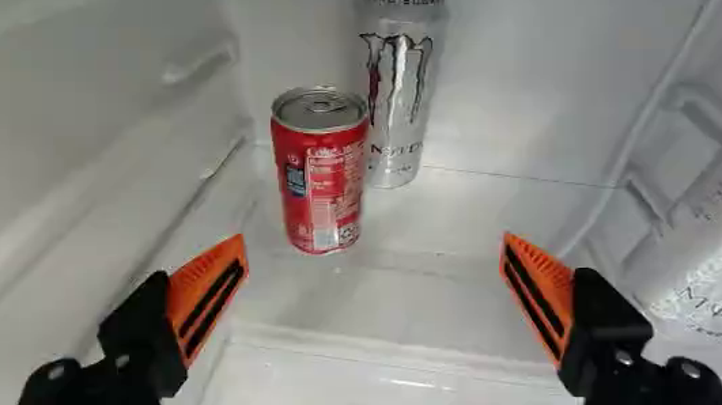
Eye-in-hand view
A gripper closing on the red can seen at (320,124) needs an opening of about 5 cm.
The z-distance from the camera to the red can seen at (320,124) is 17 cm.
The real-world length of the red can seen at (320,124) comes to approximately 11 cm.
